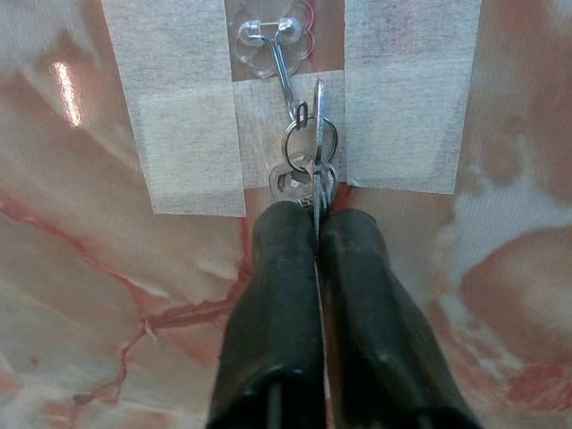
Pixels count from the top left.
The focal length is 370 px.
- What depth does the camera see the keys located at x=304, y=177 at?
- 4.5 inches
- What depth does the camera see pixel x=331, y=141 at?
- 4.1 inches
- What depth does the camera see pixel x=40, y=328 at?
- 6.4 inches
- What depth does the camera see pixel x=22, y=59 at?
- 4.0 inches
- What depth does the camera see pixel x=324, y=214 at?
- 4.6 inches
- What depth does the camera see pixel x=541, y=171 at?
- 4.1 inches
